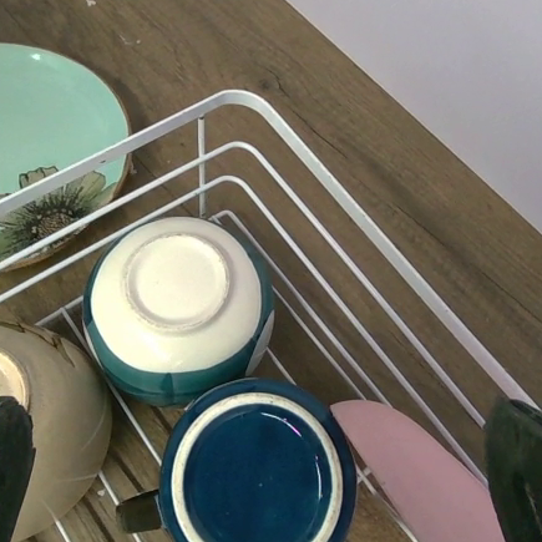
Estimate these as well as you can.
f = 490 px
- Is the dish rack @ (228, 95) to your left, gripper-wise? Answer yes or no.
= yes
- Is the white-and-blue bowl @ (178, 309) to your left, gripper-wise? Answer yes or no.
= yes
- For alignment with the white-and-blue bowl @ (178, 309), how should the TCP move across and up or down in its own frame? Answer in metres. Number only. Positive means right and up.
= [-0.041, -0.062]
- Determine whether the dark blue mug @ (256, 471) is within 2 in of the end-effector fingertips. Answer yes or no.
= no
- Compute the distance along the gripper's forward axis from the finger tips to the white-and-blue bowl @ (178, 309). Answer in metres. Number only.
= 0.144
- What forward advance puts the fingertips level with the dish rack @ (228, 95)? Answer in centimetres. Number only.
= 21.0
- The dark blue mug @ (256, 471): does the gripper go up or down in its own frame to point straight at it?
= down
